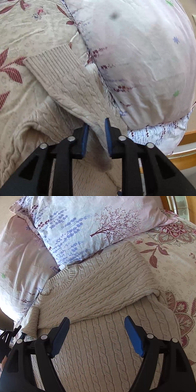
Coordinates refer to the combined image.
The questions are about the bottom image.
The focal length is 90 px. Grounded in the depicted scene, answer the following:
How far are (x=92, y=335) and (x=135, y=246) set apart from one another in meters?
0.22

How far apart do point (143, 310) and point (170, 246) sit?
169mm

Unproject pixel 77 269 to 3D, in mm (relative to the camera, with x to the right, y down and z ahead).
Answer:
(-60, -70, 256)

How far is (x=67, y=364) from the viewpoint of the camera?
0.486 ft

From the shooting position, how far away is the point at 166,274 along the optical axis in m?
0.13

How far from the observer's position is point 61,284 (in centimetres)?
28.1

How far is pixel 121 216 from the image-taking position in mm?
158

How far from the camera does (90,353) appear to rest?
140mm

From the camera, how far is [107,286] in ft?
0.60

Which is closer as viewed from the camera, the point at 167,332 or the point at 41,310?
the point at 167,332

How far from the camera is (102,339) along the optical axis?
0.464 feet

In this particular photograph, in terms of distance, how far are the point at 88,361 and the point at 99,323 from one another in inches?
3.02

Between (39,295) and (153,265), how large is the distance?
0.39m

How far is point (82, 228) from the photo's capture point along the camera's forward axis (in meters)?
0.18

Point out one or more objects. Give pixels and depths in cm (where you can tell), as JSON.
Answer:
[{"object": "floral bedspread", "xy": [187, 268]}, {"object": "pillows", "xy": [82, 229], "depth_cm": 18.6}]

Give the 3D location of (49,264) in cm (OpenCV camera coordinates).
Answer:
(-16.5, -10.1, 27.4)

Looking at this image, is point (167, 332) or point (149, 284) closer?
point (167, 332)

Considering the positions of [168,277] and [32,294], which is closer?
[168,277]
